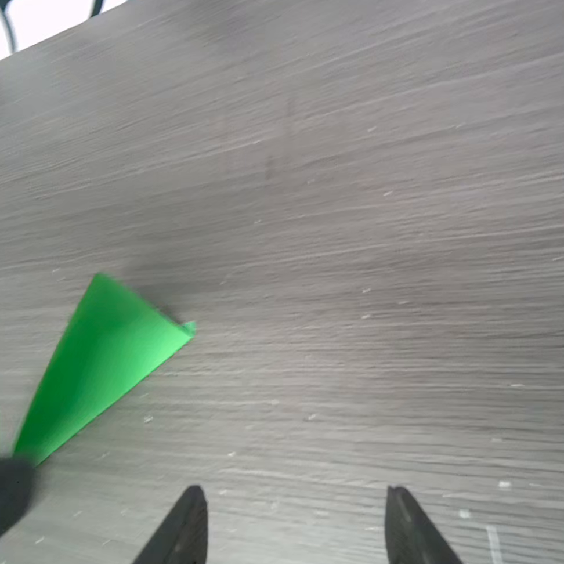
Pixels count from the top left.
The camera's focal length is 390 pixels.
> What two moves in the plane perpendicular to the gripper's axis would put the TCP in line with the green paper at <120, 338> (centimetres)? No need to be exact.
Left by 12 centimetres and down by 7 centimetres
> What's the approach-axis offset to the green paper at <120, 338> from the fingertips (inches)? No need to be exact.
~7 inches
